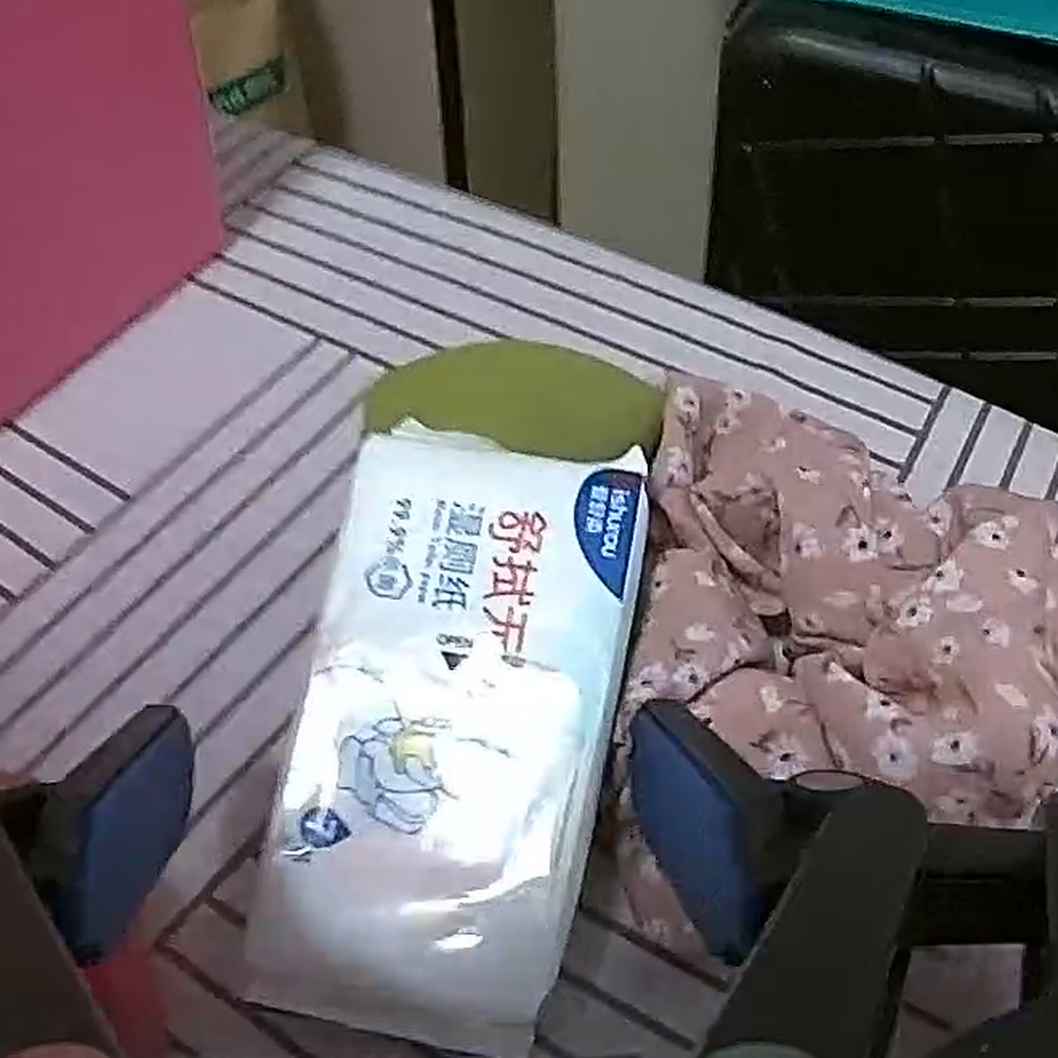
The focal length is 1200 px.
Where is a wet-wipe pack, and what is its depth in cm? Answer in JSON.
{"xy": [438, 794], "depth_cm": 14.8}
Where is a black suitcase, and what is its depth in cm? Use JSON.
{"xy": [1017, 222], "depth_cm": 62.9}
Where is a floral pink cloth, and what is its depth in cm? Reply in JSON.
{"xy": [829, 621], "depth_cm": 15.6}
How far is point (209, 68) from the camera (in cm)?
103.2
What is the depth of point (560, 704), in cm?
14.9
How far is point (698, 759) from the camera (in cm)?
12.3
